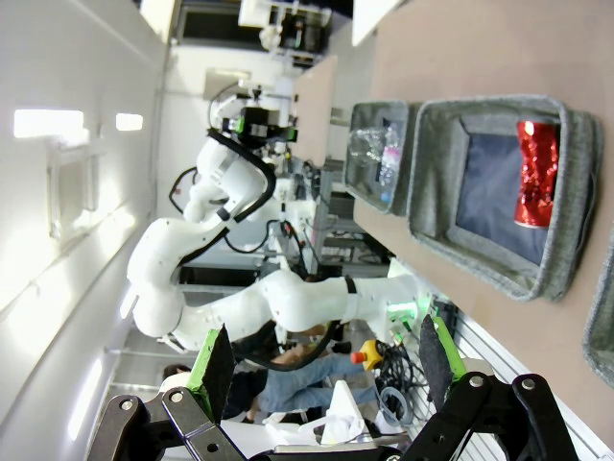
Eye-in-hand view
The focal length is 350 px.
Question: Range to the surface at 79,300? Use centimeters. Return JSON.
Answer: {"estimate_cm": 259.2}

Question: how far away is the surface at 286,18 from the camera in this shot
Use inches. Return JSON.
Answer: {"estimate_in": 177.9}

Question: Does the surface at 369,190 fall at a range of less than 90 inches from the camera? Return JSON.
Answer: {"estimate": true}

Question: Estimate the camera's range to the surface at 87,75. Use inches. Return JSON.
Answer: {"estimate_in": 98.7}

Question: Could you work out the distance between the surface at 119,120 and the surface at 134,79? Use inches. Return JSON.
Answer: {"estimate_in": 30.7}

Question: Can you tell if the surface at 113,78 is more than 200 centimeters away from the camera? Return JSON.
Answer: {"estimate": true}

